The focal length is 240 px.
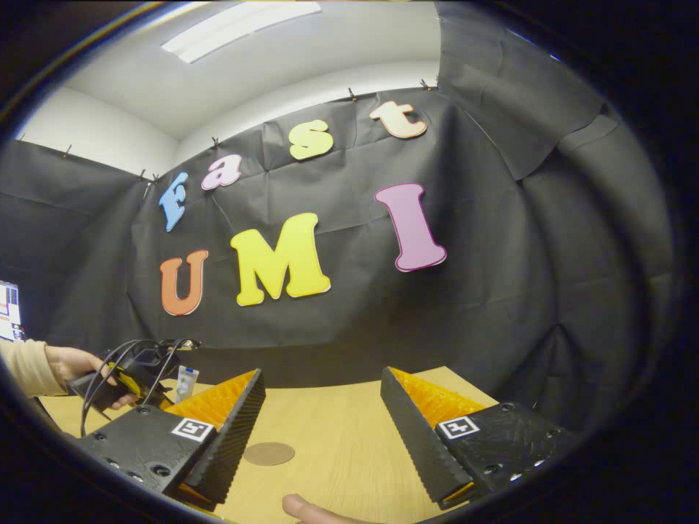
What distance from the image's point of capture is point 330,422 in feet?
1.308

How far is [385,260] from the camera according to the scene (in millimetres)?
679

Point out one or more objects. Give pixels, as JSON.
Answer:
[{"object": "monitor", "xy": [2, 313]}, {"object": "coaster", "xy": [269, 453]}]

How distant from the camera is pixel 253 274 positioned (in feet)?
2.591

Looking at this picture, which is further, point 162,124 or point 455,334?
point 162,124

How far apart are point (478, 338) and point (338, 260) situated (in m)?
0.518

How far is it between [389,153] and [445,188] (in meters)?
0.268

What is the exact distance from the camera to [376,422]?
374 millimetres

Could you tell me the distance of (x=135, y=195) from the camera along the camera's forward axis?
979 mm

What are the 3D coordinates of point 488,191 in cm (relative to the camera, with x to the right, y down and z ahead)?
(46.3, -26.6, 63.8)

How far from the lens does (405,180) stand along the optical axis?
71.9 centimetres

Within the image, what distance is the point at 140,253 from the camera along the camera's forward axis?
87.3cm

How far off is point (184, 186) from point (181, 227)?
1.040 ft

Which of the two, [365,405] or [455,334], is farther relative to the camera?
[455,334]

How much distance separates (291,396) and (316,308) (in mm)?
330

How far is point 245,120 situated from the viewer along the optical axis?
164.4cm

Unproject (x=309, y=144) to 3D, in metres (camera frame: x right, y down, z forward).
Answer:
(-0.159, -0.586, 0.893)

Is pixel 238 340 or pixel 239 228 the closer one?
pixel 238 340
